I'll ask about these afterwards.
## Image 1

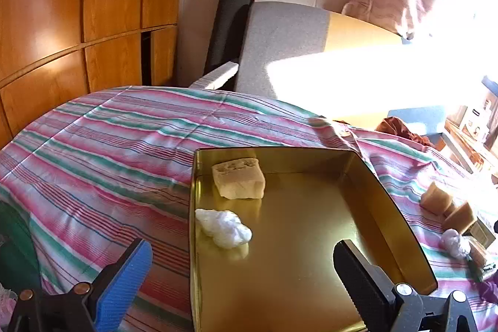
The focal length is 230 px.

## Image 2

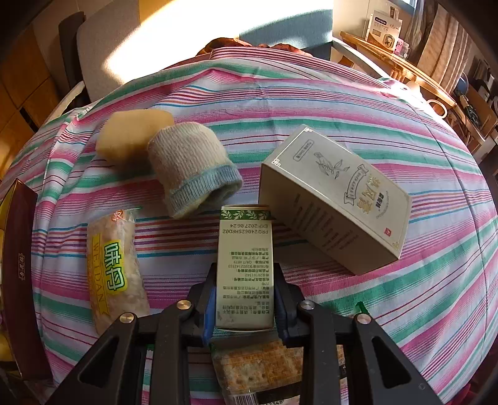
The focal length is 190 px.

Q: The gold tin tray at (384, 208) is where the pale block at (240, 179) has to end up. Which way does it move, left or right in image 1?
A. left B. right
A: B
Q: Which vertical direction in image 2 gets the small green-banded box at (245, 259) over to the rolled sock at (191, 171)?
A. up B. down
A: A
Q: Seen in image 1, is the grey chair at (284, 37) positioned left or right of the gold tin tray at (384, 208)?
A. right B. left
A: B
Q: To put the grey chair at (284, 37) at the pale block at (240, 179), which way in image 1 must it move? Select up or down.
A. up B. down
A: B
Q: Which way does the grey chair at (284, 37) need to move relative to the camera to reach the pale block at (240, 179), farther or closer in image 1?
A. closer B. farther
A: A
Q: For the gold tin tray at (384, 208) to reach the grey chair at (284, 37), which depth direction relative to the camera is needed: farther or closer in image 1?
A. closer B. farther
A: B
